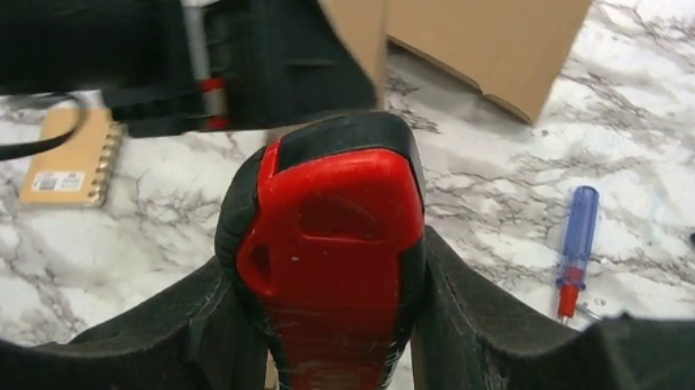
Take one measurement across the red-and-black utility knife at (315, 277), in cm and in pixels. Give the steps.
True size ≈ 3.7 cm
Endpoints: (233, 279), (424, 275)
Size in pixels = √((424 - 233)² + (279 - 275)²) = 191 px
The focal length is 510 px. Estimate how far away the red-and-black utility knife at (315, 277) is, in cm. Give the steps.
Distance = focal length × true size / size in pixels = 510 × 3.7 / 191 = 9.9 cm
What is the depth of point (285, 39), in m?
0.20
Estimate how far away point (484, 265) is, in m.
0.45
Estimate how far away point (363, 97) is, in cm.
24.4
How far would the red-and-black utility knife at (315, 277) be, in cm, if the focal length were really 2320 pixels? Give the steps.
Distance = focal length × true size / size in pixels = 2320 × 3.7 / 191 = 44.9 cm
